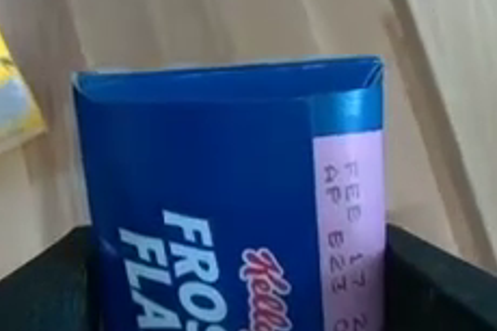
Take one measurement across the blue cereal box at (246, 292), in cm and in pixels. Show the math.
Actual size ~ 3.7 cm
Endpoints: (103, 298), (381, 288)
Size in pixels = sqrt((381 - 103)**2 + (298 - 288)**2) = 278 px
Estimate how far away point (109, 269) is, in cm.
9.2
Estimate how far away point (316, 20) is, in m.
0.417
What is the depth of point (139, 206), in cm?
8.7
